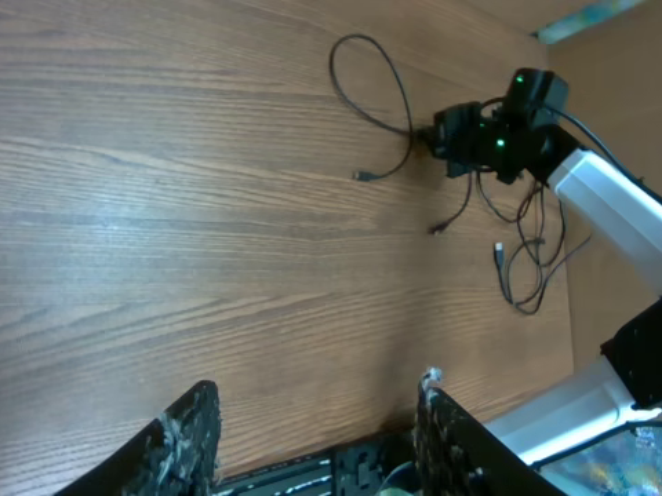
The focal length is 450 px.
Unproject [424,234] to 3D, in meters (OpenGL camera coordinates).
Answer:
(0.151, 0.021, -0.731)

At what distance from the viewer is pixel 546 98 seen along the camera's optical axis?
1.763 ft

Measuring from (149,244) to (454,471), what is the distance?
0.468 metres

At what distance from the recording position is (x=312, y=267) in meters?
0.602

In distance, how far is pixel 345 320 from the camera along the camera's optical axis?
626mm

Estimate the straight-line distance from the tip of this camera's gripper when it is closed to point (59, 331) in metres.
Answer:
0.427

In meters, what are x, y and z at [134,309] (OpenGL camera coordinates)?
(-0.208, -0.065, -0.470)

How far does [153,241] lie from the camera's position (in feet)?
1.600

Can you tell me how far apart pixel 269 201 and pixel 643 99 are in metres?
0.779

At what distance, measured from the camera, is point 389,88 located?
718 mm

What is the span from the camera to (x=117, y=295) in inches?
18.19

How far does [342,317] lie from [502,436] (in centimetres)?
24.9

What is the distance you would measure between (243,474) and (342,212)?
0.357 m

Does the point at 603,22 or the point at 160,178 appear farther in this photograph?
the point at 603,22

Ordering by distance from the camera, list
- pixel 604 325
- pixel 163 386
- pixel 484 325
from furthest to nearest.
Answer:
pixel 604 325 > pixel 484 325 > pixel 163 386

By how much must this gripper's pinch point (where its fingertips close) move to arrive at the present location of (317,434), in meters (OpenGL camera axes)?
(-0.016, -0.211, -0.489)

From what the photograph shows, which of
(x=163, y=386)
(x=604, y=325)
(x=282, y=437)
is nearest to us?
(x=163, y=386)

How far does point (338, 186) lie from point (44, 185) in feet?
1.175

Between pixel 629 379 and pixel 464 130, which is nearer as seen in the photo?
pixel 629 379

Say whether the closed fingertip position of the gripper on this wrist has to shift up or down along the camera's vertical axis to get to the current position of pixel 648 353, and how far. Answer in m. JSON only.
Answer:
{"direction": "down", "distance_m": 0.053}

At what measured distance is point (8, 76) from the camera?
16.72 inches

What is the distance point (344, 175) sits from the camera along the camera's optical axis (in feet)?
2.124

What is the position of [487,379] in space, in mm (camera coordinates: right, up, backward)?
(275, -232, -790)

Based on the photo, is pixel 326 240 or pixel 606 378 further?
pixel 326 240

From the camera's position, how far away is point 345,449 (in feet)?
1.896

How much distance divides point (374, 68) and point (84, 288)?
1.702 feet

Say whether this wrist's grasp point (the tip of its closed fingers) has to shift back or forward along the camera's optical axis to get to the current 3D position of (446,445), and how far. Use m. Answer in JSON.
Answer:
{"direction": "back", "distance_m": 0.019}
